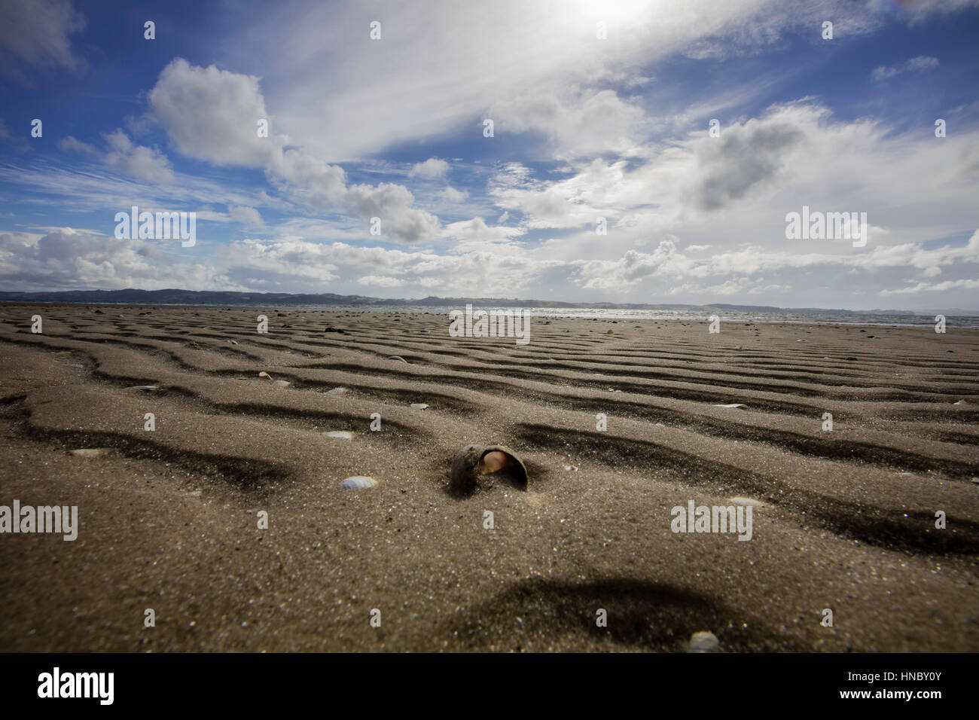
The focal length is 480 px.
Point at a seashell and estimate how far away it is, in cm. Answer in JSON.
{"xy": [485, 466], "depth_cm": 28.4}
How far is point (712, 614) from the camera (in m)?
0.19
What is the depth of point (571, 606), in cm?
19.2
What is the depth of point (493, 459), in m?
0.29
